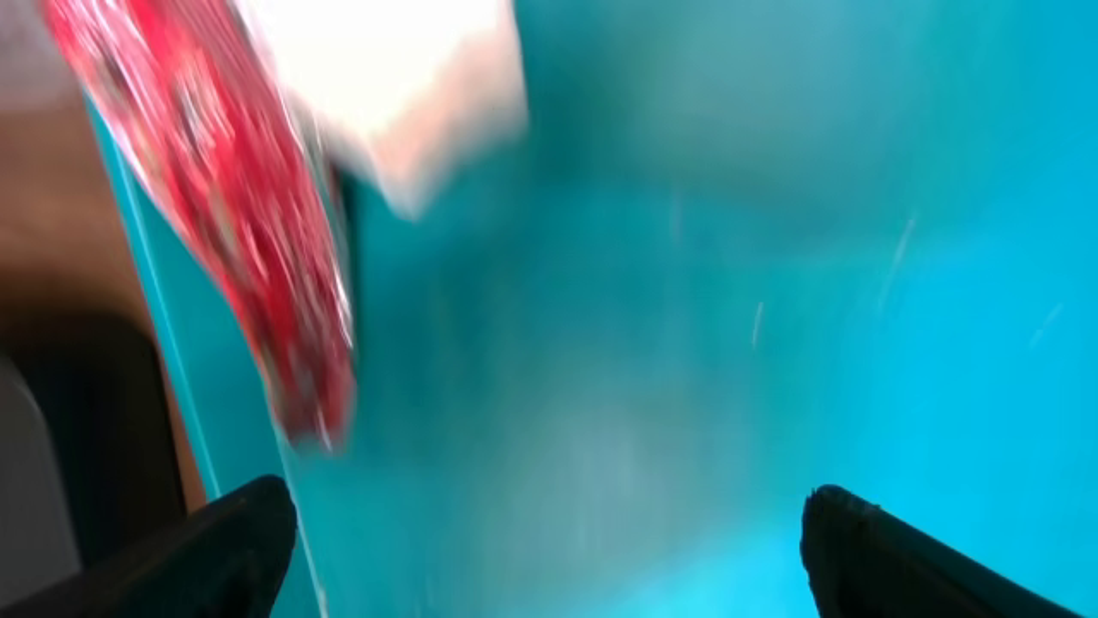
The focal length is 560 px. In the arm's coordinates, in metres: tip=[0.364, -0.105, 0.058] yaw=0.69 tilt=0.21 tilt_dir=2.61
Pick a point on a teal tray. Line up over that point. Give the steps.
Teal tray: pixel (738, 301)
Going straight down, the gripper lands at: (563, 374)
Offset right in the picture ≈ 0.045 m
Offset up in the picture ≈ 0.023 m
Picture right, in the arm's axes = (cos(yaw), sin(yaw)) = (cos(0.69), sin(0.69)) = (0.771, 0.637)
Picture up, in the arm's axes = (-sin(yaw), cos(yaw)) = (-0.637, 0.771)
Move = offset right * picture right + offset up * picture up = 0.045 * (0.771, 0.637) + 0.023 * (-0.637, 0.771) = (0.020, 0.046) m
New position = tip + move = (0.364, -0.105) + (0.020, 0.046) = (0.384, -0.059) m
Length of the move = sqrt(0.020^2 + 0.046^2) = 0.050 m
Already lined up (within 0.02 m)? 0.050 >= 0.02, so no
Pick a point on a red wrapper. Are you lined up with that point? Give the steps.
Red wrapper: pixel (230, 170)
Going straight down, the gripper lands at: (563, 374)
Offset right in the picture ≈ -0.071 m
Offset up in the picture ≈ 0.054 m
Picture right, in the arm's axes = (cos(yaw), sin(yaw)) = (cos(0.69), sin(0.69)) = (0.771, 0.637)
Picture up, in the arm's axes = (-sin(yaw), cos(yaw)) = (-0.637, 0.771)
Move = offset right * picture right + offset up * picture up = -0.071 * (0.771, 0.637) + 0.054 * (-0.637, 0.771) = (-0.089, -0.004) m
New position = tip + move = (0.364, -0.105) + (-0.089, -0.004) = (0.275, -0.109) m
Length of the move = sqrt((-0.089)^2 + (-0.004)^2) = 0.089 m
Lined up (within 0.02 m)? 0.089 >= 0.02, so no
